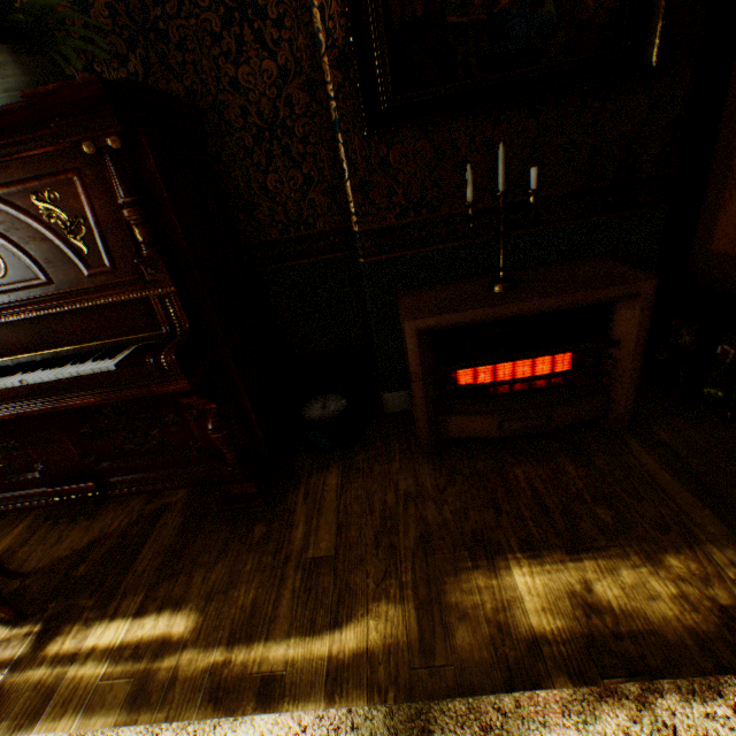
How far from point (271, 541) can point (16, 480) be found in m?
1.85

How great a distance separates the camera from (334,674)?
1.34 meters

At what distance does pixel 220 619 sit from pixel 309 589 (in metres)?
0.40

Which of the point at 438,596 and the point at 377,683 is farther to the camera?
the point at 438,596

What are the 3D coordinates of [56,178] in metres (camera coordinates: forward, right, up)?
(1.56, -1.32, 0.80)

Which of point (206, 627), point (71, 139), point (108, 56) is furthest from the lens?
point (108, 56)

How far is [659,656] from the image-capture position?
1.23m

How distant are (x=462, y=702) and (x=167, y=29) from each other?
3.27m

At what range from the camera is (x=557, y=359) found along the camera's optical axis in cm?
212

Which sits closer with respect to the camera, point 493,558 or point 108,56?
point 493,558

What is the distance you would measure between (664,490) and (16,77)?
3.38m

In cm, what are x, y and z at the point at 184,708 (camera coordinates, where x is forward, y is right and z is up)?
(133, -66, -123)

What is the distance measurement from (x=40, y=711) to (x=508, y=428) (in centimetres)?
238

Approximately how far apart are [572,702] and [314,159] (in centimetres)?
272

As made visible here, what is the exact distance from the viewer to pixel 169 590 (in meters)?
1.75

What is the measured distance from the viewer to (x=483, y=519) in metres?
1.79

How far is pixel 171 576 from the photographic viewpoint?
182 centimetres

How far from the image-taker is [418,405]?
6.72 ft

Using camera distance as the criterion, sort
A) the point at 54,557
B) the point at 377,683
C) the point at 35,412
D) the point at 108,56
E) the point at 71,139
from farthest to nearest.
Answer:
the point at 54,557, the point at 108,56, the point at 35,412, the point at 71,139, the point at 377,683

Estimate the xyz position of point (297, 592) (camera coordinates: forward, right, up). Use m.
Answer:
(1.63, -0.31, -1.00)

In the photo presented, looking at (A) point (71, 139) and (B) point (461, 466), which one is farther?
(B) point (461, 466)

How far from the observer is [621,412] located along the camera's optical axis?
208 cm

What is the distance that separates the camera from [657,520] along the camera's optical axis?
5.36ft
